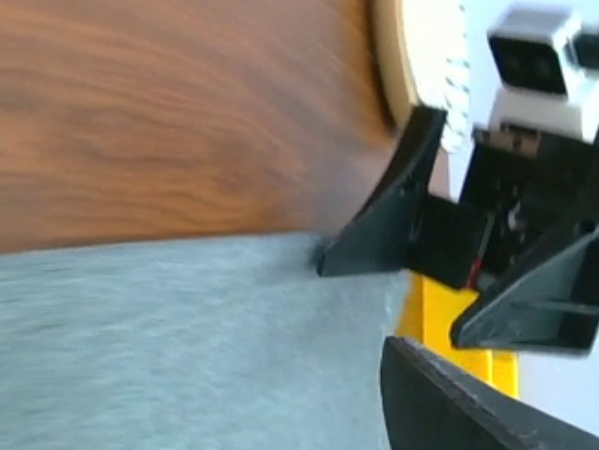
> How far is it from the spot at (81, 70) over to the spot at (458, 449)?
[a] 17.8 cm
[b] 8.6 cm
[a]
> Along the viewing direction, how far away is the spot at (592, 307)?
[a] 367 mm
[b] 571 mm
[a]
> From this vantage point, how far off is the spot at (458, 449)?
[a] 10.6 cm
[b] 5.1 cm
[a]
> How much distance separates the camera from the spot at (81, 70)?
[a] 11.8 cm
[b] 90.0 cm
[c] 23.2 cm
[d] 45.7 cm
[c]
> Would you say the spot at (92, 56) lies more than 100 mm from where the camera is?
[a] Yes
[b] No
[a]
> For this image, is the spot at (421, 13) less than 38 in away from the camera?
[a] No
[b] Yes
[b]
